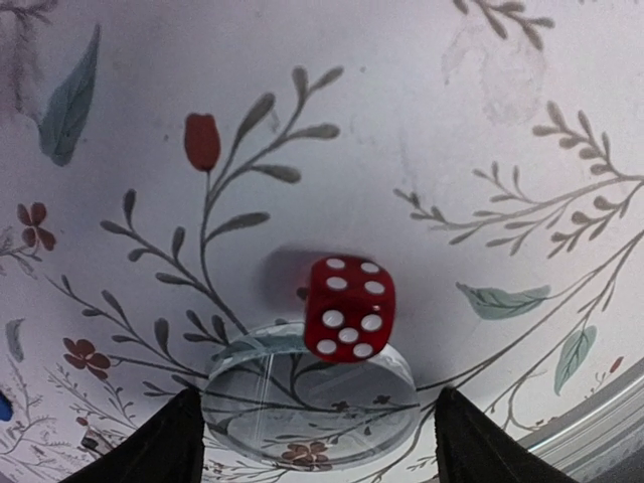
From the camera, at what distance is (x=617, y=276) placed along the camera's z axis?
7.4 centimetres

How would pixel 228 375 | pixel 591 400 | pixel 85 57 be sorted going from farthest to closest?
pixel 591 400 → pixel 228 375 → pixel 85 57

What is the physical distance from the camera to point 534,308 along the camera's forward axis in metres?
0.08

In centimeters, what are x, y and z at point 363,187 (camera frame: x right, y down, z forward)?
(0.9, -0.9, 6.4)

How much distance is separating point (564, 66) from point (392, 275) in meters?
0.06

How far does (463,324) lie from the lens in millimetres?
79

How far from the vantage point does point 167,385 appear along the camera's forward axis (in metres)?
0.09

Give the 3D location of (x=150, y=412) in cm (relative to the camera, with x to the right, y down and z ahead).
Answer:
(-5.8, 6.1, 9.9)

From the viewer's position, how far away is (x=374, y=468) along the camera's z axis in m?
0.11

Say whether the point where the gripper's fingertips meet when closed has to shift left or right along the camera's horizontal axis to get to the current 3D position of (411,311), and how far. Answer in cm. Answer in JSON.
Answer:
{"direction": "right", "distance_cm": 2.1}

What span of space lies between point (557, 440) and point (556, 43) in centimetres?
16.0

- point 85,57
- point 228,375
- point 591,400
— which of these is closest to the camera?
point 85,57

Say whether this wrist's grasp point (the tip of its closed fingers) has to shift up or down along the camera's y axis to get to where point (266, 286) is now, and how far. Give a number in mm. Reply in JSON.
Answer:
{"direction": "up", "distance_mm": 41}

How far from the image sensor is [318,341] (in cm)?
6.1

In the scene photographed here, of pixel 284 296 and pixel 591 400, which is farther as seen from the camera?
pixel 591 400

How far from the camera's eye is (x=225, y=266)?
0.07 meters

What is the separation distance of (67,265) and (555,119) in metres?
0.12

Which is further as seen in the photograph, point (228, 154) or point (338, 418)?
point (338, 418)

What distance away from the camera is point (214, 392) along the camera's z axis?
0.08 meters

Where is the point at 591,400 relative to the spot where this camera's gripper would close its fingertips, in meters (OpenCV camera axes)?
(0.114, 0.017, 0.008)

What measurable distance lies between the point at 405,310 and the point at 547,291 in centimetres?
4.0

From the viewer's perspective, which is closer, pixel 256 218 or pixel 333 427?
pixel 256 218

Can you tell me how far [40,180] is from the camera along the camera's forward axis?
0.06 m

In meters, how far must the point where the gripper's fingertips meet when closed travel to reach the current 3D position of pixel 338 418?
0.009

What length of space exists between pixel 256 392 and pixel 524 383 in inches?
3.33

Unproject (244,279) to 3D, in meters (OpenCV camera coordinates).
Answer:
(-0.016, 0.009, 0.074)

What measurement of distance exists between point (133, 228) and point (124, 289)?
0.02 metres
